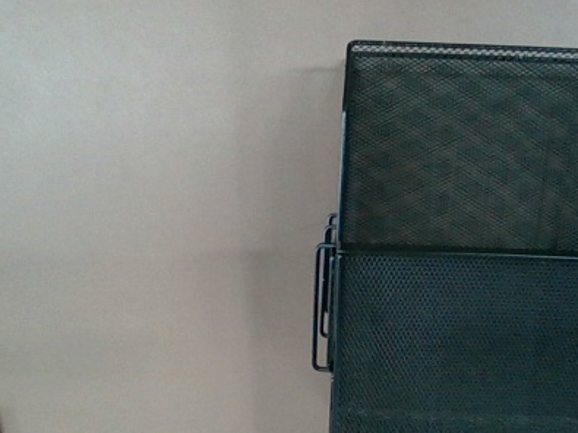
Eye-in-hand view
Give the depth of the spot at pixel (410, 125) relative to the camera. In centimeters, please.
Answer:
Close to 48.3 cm.
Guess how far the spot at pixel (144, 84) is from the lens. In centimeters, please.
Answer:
The camera is 49.8 cm from the spot at pixel (144, 84).
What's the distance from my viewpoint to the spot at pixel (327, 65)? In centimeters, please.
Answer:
Around 48.3 cm.
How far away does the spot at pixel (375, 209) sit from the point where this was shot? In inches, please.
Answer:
Around 19.6 in.
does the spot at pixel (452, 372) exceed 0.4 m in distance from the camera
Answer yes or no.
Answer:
Yes
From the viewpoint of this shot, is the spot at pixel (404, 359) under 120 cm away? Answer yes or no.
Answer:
Yes
